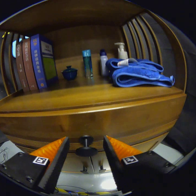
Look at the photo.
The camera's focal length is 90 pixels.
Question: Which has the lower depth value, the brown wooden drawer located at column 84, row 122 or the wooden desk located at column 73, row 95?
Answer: The brown wooden drawer is the nearer one.

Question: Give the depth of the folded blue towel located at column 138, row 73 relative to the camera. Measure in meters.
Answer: It's roughly 0.186 meters from the lens.

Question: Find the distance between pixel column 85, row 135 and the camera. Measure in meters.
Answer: Somewhere near 0.137 meters.

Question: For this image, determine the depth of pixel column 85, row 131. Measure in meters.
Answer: Close to 0.134 meters.

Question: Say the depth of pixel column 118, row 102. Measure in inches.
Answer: It's 5.4 inches away.

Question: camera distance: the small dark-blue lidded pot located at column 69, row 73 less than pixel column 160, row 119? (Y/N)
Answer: N

